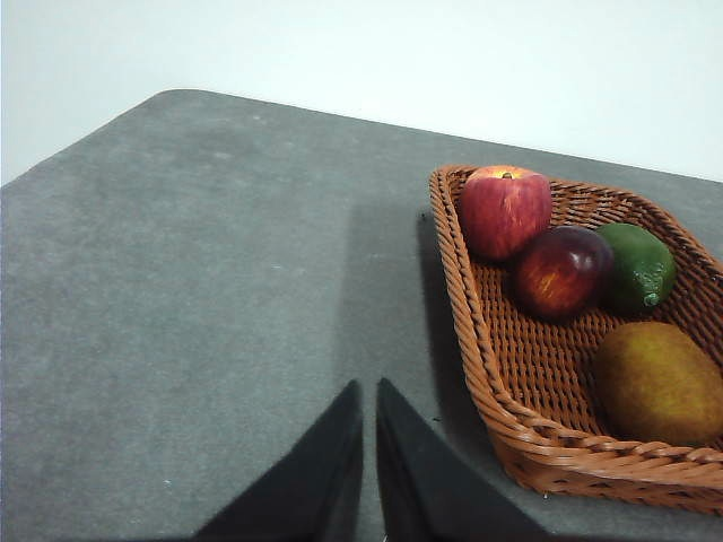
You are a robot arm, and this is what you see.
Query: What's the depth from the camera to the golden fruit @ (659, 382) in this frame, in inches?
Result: 9.8 inches
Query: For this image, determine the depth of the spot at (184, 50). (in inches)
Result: 25.8 inches
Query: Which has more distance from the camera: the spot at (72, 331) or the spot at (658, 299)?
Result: the spot at (658, 299)
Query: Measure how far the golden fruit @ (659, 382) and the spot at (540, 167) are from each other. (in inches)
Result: 18.0 inches
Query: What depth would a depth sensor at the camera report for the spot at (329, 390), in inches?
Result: 10.9 inches
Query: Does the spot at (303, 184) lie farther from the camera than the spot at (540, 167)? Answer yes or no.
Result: no
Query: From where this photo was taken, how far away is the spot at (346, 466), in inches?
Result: 3.6 inches
